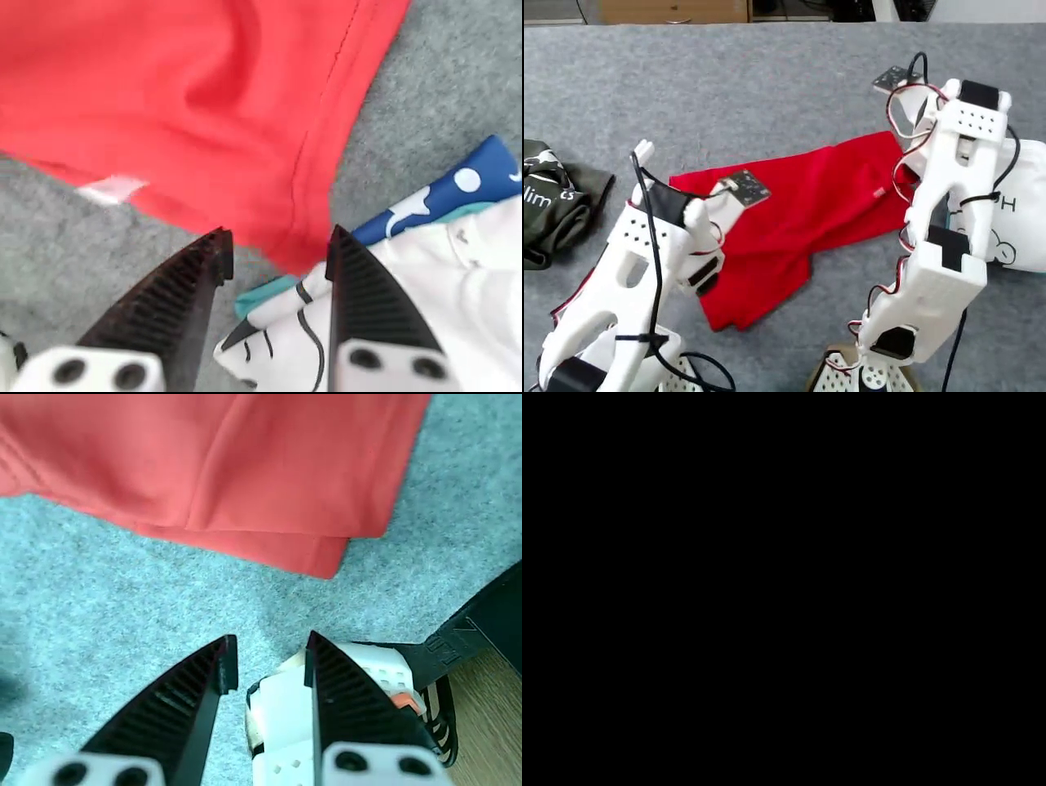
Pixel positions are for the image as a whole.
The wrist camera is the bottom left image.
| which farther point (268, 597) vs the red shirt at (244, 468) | point (268, 597) |
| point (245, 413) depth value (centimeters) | 15.1 |
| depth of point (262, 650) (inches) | 8.9 |
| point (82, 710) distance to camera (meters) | 0.245 |
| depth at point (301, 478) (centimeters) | 17.0 |
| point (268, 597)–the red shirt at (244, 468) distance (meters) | 0.075 |
